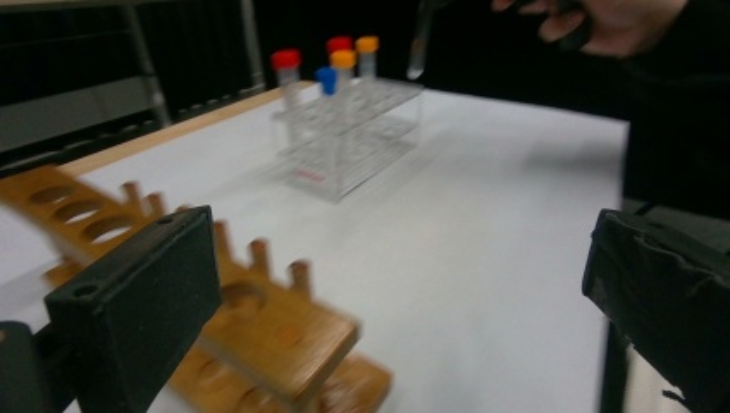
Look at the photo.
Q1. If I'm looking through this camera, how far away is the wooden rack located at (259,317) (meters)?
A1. From the lens, the wooden rack located at (259,317) is about 0.135 metres away.

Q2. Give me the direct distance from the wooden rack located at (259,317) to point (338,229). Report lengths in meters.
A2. distance from the wooden rack located at (259,317) to point (338,229) is roughly 0.189 metres

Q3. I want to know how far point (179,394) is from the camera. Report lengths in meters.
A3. Point (179,394) lies at roughly 0.184 metres from the camera.

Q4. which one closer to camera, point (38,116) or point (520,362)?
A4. Comparing how far point (38,116) and point (520,362) are from the camera, the nearer is point (520,362).

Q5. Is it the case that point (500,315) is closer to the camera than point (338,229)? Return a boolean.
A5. True

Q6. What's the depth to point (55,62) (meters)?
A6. The estimated depth of point (55,62) from the camera is 1.437 metres.

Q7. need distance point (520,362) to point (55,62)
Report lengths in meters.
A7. Measured point to point, point (520,362) and point (55,62) are 1.890 metres apart.

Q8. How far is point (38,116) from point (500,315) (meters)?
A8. The distance separating point (38,116) and point (500,315) is roughly 1.834 metres.

